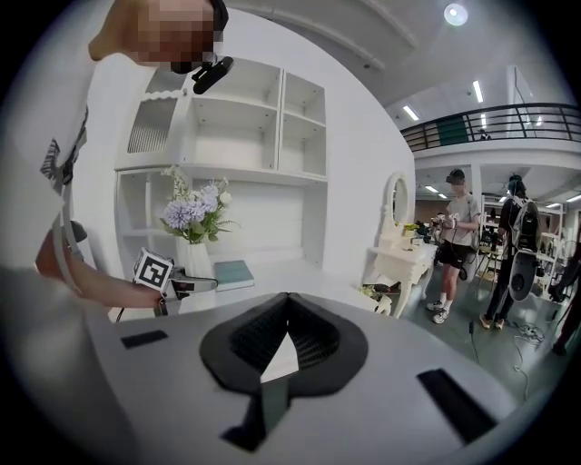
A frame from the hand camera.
Compute the depth of the point at (262, 107) in camera coordinates. [meters] Format: JSON

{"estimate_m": 0.523}

Let me know the depth of the dressing table at (400, 249). [meters] Format: JSON

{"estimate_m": 1.122}

Where along the depth axis is the point at (288, 241), counting from the camera? [meters] Format: JSON

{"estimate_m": 0.933}

Which object lies further away from the lens, the point at (329, 261) or the point at (367, 250)? Format: JSON

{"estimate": "point at (367, 250)"}

By what amount is the point at (387, 295) deeper than the point at (222, 133)? [meters] Format: JSON

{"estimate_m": 0.341}

What depth would a depth sensor at the camera report for the point at (356, 293)? [meters] Format: JSON

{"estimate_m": 0.533}

